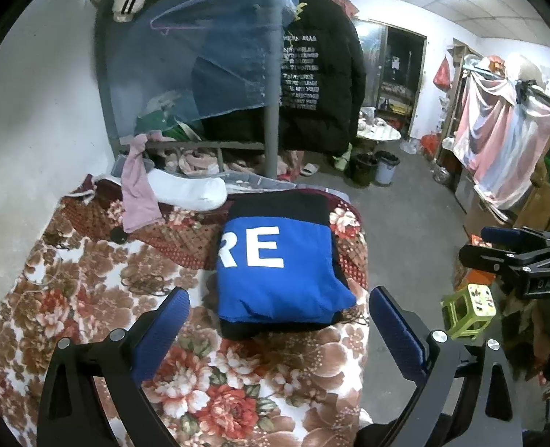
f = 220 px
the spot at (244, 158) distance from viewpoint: 0.886 m
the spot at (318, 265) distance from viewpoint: 0.471 m
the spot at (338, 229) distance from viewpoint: 0.675 m
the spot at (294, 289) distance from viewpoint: 0.431 m
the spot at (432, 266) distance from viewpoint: 1.336 m
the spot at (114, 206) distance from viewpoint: 0.772 m
